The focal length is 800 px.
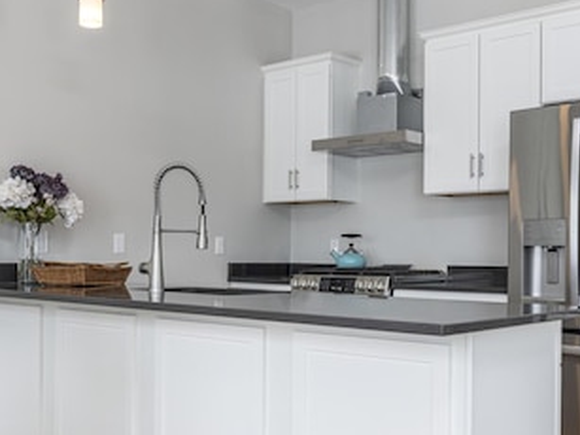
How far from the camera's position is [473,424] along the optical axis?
78.4 inches

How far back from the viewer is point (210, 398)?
2.66 meters

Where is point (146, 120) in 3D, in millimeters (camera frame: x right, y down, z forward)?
(-842, -569, 4844)

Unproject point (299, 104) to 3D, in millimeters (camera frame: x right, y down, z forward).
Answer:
(69, -731, 5296)

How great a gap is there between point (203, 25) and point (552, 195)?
2583mm

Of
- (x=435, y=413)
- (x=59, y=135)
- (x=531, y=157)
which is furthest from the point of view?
(x=59, y=135)

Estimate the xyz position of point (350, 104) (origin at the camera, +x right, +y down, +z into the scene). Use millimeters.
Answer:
(399, -727, 5236)

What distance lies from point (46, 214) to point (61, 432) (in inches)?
45.3

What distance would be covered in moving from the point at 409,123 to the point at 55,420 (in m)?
2.65

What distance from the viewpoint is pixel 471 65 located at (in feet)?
14.2

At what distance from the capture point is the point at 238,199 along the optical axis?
211 inches

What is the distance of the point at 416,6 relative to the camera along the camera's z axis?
5086 mm

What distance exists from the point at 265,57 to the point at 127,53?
114 cm

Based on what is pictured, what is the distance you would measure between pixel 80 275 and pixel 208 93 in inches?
79.2

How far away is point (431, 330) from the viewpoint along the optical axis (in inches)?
72.4

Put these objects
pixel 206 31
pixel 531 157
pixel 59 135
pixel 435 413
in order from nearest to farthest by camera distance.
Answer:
1. pixel 435 413
2. pixel 531 157
3. pixel 59 135
4. pixel 206 31

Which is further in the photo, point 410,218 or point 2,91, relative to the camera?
point 410,218

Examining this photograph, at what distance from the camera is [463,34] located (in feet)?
14.4

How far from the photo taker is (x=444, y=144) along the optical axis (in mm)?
4463

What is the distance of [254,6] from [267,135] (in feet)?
2.85

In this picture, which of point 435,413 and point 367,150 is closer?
point 435,413

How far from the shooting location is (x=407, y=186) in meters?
5.10

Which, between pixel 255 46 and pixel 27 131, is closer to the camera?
pixel 27 131
